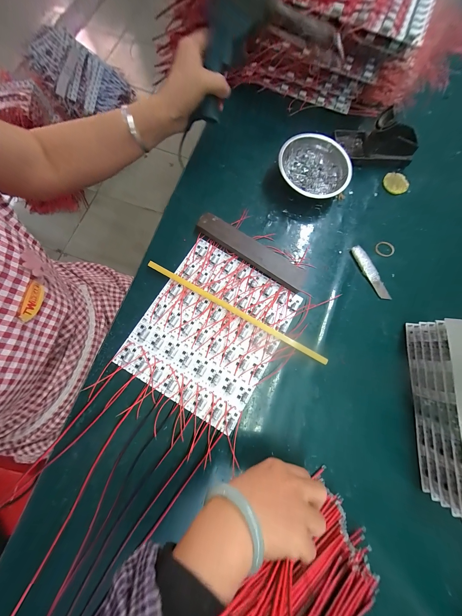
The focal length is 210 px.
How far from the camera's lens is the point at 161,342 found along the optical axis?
0.310 meters

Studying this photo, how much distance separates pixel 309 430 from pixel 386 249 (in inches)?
13.16

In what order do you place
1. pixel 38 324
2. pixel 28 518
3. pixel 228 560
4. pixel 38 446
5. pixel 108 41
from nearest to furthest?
pixel 228 560, pixel 38 324, pixel 28 518, pixel 38 446, pixel 108 41

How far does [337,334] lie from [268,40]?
0.514 m

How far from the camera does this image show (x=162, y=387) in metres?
0.303

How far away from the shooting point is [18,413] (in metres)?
0.279

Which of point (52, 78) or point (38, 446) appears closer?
point (38, 446)

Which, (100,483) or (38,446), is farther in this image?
(38,446)

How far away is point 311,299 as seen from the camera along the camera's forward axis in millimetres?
346

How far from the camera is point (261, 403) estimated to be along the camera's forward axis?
1.018 feet

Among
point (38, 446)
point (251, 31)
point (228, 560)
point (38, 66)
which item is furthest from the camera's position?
point (38, 66)

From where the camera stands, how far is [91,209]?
112.8 cm

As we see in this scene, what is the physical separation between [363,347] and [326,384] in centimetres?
9.1

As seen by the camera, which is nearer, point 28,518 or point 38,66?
point 28,518

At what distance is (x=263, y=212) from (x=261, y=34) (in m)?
0.299

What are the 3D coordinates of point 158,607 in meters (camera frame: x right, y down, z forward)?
(-0.050, 0.208, 0.144)

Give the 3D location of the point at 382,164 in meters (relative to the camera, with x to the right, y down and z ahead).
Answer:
(0.294, -0.278, 0.402)

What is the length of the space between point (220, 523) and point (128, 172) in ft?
5.218

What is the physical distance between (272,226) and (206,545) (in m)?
0.411

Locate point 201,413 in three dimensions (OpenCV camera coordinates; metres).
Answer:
(-0.043, 0.153, 0.299)

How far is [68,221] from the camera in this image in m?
1.106

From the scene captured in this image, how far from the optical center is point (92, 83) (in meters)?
1.068

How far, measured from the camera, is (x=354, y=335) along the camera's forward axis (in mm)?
342
